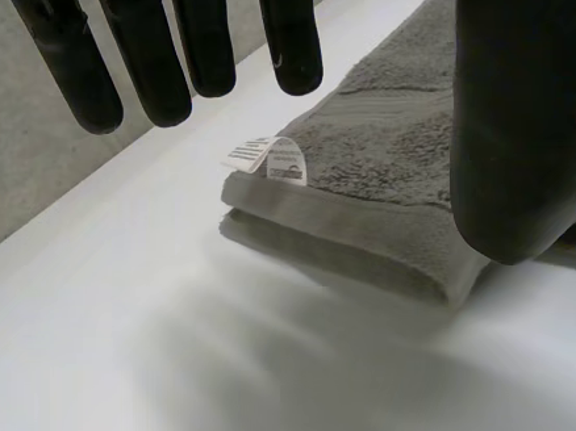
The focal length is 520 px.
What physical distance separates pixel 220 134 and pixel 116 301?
0.746ft

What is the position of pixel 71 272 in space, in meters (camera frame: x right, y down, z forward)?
(-0.175, 0.046, 0.418)

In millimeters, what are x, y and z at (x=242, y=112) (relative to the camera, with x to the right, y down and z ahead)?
(-48, -109, 536)

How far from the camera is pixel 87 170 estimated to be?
2.137 ft

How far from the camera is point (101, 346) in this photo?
0.988ft

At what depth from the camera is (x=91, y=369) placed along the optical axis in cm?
28.6

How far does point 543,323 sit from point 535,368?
0.057 ft

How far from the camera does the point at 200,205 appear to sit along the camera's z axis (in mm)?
394

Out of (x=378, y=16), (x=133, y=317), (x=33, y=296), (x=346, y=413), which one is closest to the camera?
(x=346, y=413)

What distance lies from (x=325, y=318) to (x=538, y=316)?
8.6cm

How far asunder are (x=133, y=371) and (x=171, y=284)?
0.065m

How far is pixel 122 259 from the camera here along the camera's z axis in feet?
1.271

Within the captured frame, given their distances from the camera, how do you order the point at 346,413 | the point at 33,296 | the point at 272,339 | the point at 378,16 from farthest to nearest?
the point at 378,16 → the point at 33,296 → the point at 272,339 → the point at 346,413

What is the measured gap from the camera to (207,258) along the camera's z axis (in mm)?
323

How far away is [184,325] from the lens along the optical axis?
27.6cm

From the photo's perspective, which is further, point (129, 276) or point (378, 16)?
point (378, 16)

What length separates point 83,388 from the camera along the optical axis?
0.905 ft

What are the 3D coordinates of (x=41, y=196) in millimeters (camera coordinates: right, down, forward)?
(-302, -24, 625)

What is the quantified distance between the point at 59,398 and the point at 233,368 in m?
0.114

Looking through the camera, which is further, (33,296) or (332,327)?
(33,296)

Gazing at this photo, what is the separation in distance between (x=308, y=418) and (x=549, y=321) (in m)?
0.088

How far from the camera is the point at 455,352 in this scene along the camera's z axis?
0.178 metres

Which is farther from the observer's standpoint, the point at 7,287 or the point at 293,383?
the point at 7,287
